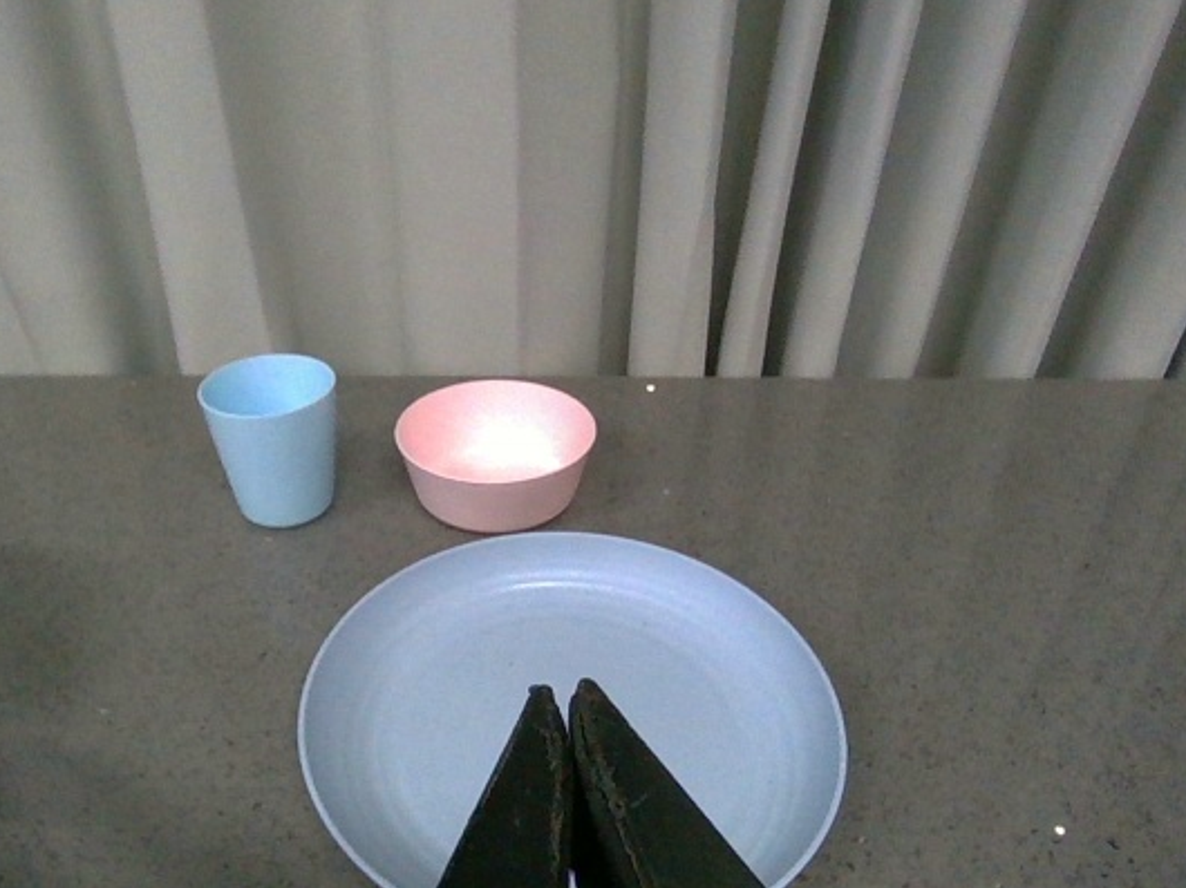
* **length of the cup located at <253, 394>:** 10.0 cm
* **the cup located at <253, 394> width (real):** 6.5 cm
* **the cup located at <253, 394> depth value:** 52.2 cm
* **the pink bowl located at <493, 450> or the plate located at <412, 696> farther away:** The pink bowl
